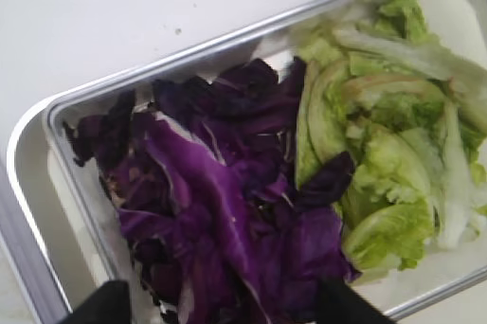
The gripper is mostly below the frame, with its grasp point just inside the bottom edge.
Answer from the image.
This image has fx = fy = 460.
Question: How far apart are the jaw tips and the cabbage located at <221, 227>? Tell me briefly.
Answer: Close to 0.076 m.

